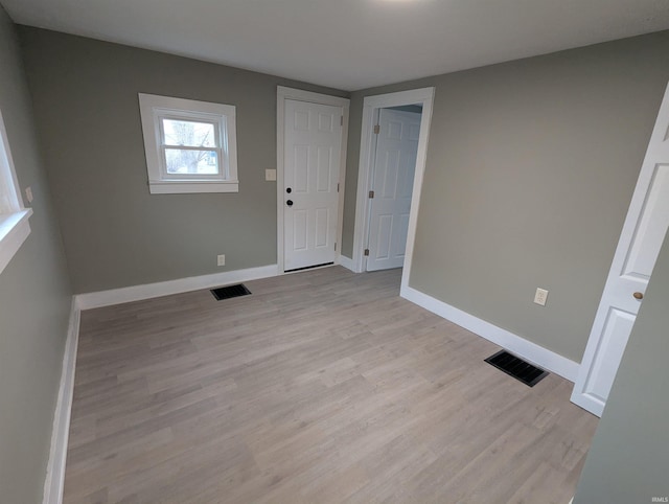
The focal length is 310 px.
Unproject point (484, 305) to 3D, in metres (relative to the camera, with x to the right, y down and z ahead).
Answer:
(1.34, 0.48, 2.79)

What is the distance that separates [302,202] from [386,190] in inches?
43.2

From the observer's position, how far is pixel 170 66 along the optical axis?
2.79m

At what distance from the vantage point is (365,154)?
384 cm

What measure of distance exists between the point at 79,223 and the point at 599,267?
4.05 m

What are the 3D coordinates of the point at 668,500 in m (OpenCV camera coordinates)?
(1.16, 0.86, 1.08)

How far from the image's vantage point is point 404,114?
391cm

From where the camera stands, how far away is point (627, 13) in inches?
61.1

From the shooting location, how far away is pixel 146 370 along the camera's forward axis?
216 cm

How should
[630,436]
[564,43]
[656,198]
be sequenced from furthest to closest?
[564,43], [656,198], [630,436]

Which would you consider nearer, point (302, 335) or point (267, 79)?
point (302, 335)

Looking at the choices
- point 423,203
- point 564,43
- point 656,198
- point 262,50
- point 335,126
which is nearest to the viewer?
point 656,198

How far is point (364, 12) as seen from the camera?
174 cm

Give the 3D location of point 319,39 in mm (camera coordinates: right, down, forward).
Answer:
(-106, -1484, 2172)

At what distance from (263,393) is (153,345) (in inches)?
42.1

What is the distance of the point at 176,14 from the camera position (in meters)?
1.92

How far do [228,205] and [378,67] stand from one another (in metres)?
2.03

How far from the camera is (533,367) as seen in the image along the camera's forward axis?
7.92 ft

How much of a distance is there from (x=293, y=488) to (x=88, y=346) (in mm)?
1959

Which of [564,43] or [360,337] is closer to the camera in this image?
[564,43]

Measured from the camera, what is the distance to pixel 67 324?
2330 mm

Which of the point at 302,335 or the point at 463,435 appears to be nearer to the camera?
the point at 463,435

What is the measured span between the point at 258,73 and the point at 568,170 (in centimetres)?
293
